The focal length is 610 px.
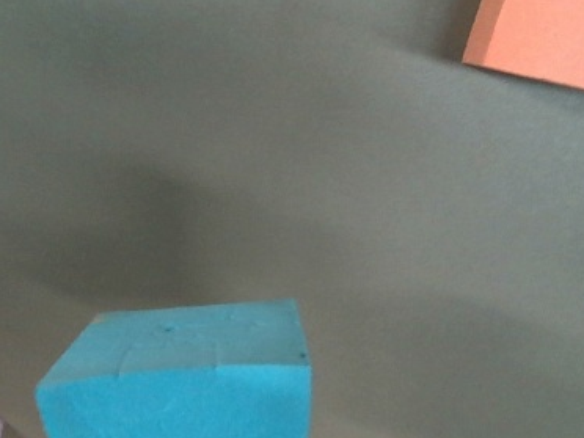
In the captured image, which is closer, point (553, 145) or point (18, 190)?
point (553, 145)

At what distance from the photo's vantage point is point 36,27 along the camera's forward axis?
0.28m

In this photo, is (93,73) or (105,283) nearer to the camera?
(93,73)

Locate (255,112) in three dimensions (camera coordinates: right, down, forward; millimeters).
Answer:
(-17, -48, 278)

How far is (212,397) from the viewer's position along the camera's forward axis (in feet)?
0.42

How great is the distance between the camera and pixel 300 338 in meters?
0.15

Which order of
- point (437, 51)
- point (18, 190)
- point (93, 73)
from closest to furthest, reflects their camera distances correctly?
point (437, 51) → point (93, 73) → point (18, 190)

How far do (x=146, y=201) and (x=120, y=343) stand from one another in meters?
0.15

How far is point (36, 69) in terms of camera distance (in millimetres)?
287

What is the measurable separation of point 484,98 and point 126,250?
18.1 cm

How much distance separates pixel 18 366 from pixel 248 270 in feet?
0.50

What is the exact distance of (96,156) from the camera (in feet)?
0.96

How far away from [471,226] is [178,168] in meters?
0.14

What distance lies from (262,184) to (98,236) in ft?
0.30

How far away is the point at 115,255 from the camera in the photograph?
1.003 ft

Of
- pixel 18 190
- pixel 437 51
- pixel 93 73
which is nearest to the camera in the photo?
pixel 437 51

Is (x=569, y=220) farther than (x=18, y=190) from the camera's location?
No

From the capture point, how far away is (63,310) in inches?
12.52

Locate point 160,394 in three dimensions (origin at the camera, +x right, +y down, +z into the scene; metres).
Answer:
(-0.028, 0.038, 0.128)

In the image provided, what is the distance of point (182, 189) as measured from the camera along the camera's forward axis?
0.29m

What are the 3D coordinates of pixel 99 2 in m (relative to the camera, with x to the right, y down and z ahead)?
(-0.088, -0.099, 0.275)

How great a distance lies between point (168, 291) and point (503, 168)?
0.549 ft

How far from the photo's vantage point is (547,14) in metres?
0.20
